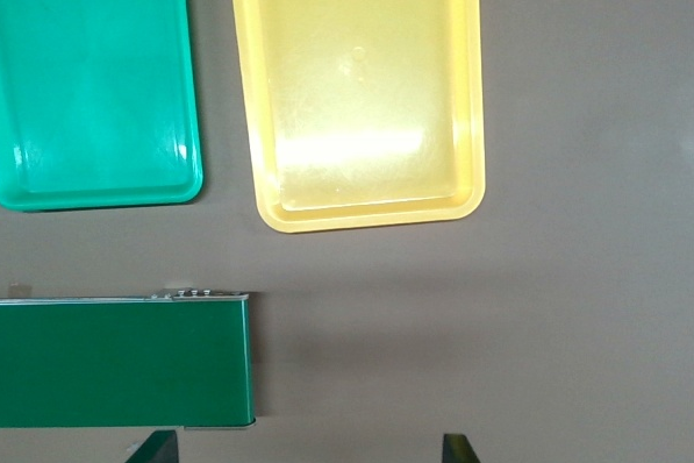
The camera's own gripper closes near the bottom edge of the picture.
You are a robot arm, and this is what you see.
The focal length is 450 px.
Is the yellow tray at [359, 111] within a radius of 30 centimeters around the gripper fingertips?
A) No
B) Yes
A
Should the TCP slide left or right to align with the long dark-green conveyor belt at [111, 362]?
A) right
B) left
B
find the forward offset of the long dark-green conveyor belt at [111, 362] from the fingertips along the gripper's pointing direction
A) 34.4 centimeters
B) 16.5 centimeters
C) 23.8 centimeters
A
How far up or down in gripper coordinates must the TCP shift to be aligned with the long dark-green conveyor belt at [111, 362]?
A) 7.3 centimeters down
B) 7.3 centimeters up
A
